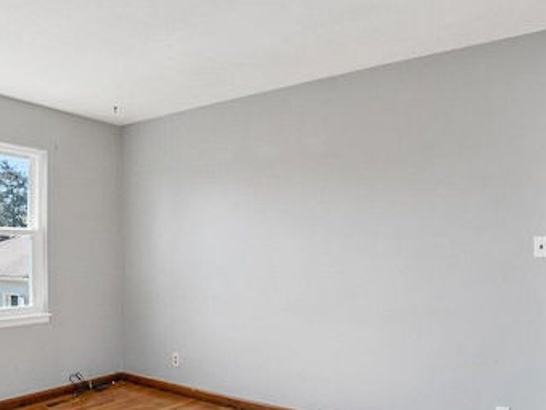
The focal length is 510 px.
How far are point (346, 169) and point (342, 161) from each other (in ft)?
0.22

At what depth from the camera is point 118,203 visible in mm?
5104

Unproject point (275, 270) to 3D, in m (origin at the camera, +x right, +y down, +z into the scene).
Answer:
(0.02, 0.53, 4.00)

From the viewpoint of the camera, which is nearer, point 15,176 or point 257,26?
point 257,26

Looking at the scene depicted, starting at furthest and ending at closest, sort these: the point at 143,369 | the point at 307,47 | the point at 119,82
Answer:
1. the point at 143,369
2. the point at 119,82
3. the point at 307,47

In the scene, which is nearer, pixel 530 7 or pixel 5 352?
pixel 530 7

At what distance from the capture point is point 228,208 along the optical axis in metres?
4.32

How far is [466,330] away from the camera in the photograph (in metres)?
3.12

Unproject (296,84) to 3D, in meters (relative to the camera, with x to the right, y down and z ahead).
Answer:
(0.18, -0.92, 3.96)

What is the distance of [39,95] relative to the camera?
4.18 metres

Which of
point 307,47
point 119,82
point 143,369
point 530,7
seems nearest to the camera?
point 530,7

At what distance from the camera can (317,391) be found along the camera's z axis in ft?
12.1

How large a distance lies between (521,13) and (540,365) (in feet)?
6.40

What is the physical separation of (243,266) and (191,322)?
774 millimetres

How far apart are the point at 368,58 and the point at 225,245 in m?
1.89

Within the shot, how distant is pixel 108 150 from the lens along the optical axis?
16.6ft

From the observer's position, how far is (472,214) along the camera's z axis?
3.16 meters

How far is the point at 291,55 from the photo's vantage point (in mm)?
3378

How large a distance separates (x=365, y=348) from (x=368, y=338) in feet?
0.24

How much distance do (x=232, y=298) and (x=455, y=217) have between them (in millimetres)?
1943

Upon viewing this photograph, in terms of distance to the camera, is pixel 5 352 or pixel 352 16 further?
pixel 5 352

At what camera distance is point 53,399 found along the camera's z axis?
14.0 feet

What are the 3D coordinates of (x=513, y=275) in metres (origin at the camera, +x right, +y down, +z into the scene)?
(1.42, 0.42, 3.00)
